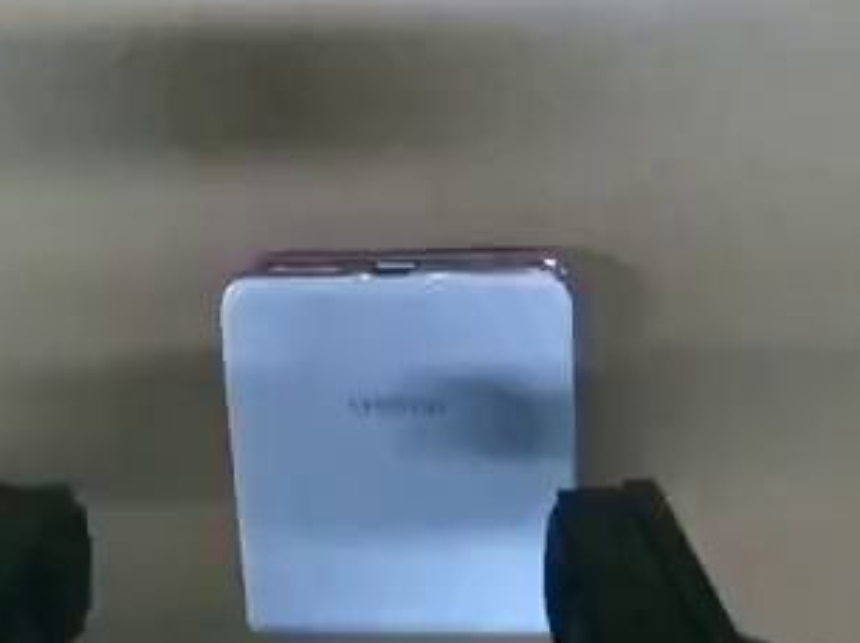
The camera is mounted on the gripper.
Q: How wide is the phone where the fingers would close on it? Report lengths in centimeters. Digits only.
A: 7.4
Q: Could you estimate how far the phone is from the camera? Report lengths in centimeters. Digits only.
A: 23.2
